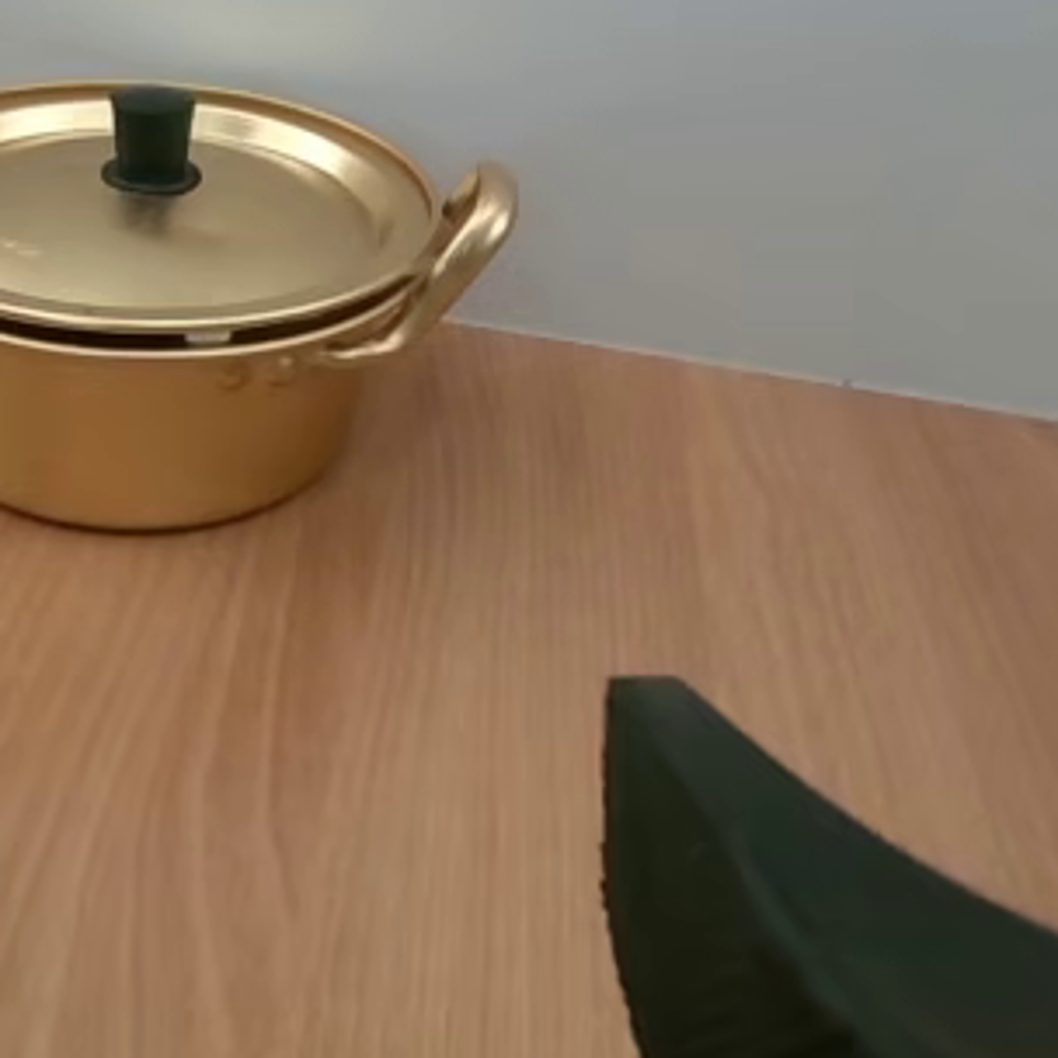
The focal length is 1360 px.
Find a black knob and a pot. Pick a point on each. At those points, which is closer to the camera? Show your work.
Black knob: pixel (147, 161), depth ≈ 36.8 cm
Pot: pixel (147, 290), depth ≈ 33.0 cm
Comparison: 33.0 < 36.8
Closer to the camera: pot
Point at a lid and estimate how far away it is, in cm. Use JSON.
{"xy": [95, 207], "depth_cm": 36.8}
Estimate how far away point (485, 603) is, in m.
0.359
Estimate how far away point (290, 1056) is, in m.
0.242
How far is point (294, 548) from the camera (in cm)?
37.0
